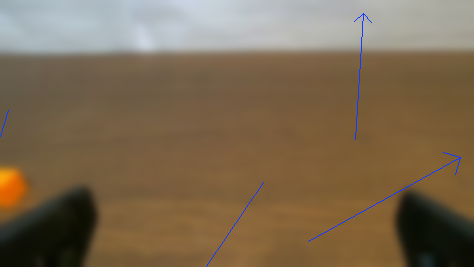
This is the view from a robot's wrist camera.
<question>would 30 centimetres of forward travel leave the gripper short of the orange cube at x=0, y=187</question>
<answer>no</answer>
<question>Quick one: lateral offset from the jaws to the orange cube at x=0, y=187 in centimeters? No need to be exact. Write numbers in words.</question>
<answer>left twenty-four centimetres</answer>
